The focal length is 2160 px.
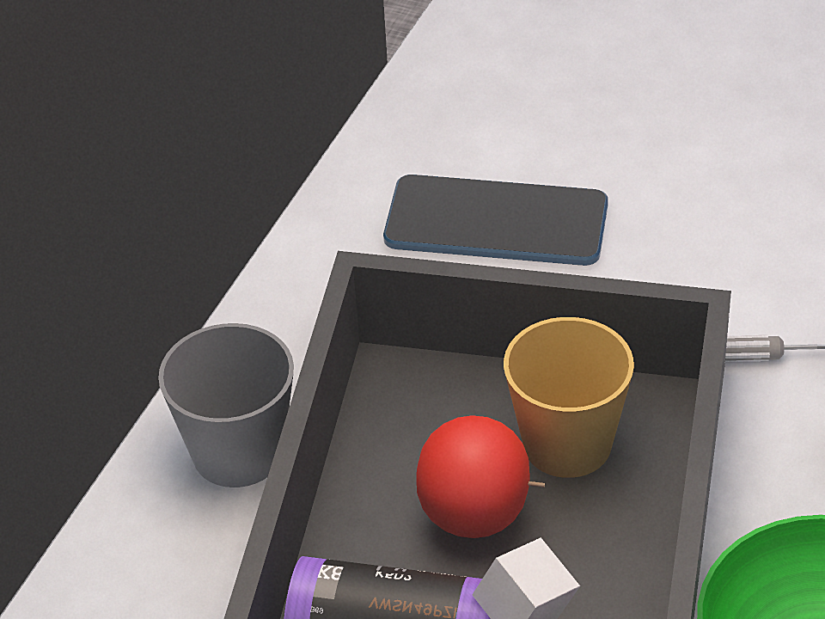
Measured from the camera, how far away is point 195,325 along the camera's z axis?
213.4 centimetres

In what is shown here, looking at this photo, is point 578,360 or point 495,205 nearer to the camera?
point 578,360

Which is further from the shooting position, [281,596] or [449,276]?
[449,276]

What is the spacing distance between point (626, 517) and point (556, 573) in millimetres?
150

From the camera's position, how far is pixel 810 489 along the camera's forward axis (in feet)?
4.50

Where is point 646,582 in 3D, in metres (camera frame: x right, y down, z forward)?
(0.143, 0.167, 1.320)

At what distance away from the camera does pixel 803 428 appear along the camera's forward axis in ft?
4.62

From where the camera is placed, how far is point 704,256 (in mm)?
1524

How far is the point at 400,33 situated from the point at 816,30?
1212 millimetres

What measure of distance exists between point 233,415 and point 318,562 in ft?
0.63

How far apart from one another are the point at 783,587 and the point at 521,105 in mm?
495

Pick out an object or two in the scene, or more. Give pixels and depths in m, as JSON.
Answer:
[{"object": "cube", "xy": [526, 585], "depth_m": 1.203}]

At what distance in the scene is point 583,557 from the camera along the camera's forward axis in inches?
52.58

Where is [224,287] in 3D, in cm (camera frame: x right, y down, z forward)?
(-18.9, -2.2, 217.6)

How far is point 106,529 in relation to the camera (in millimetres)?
1371

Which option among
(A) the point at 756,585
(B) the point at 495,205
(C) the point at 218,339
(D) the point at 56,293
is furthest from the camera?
(D) the point at 56,293

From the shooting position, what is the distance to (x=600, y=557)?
1.33 meters

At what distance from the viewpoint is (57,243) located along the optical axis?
1824 millimetres
